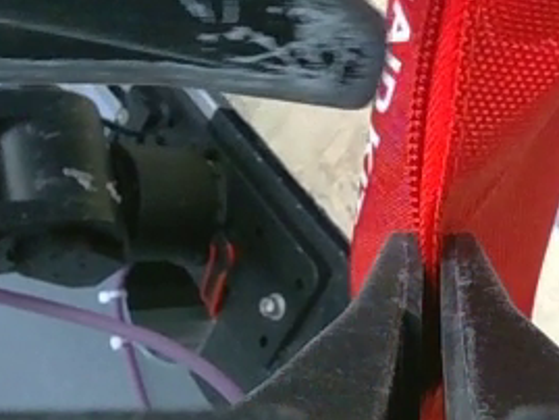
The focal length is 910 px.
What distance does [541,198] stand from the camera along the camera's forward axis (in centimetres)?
15.0

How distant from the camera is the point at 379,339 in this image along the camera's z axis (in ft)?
0.319

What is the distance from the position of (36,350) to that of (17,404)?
46 mm

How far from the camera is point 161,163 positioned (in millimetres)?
484

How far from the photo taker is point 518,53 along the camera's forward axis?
12.0 cm

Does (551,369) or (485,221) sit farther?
(485,221)

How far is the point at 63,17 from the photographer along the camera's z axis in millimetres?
117

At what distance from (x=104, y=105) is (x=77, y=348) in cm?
16.2

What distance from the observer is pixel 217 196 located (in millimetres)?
505

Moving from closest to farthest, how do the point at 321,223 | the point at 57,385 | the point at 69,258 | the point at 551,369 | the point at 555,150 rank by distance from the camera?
the point at 551,369 → the point at 555,150 → the point at 69,258 → the point at 321,223 → the point at 57,385

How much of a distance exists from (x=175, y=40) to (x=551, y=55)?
5.1 centimetres

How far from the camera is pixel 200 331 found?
21.01 inches

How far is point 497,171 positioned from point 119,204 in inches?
14.27

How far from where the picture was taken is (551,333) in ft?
1.216

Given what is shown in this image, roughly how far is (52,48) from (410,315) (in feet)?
0.183

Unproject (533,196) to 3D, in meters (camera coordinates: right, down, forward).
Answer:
(0.042, -0.002, 0.146)

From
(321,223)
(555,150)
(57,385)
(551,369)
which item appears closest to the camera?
(551,369)

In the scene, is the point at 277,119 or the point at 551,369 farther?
the point at 277,119

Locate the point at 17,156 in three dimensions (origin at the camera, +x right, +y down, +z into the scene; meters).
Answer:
(-0.111, -0.024, 0.416)

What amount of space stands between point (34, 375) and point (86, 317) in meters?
0.100

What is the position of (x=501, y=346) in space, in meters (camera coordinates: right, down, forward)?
(0.023, 0.014, 0.093)

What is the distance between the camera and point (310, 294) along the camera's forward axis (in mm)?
464

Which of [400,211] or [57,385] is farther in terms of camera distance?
[57,385]
